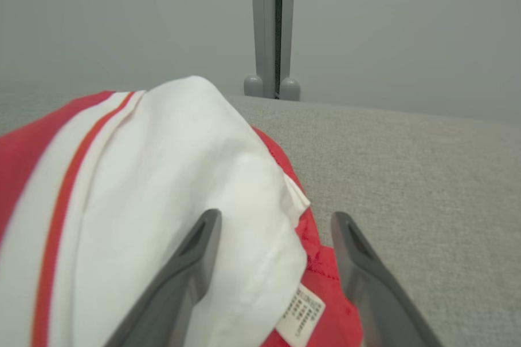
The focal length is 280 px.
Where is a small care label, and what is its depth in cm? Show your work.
Location: (301, 316)
Edges: (287, 342), (314, 293)
Span in pixels = √((314 − 287)² + (342 − 293)²) = 56 px
Real span ≈ 2.4 cm
Depth = focal length × real span ÷ span in pixels = 280 × 2.4 ÷ 56 = 12.0 cm
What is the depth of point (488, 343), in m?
0.125
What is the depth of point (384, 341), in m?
0.063
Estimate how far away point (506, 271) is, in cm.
14.9
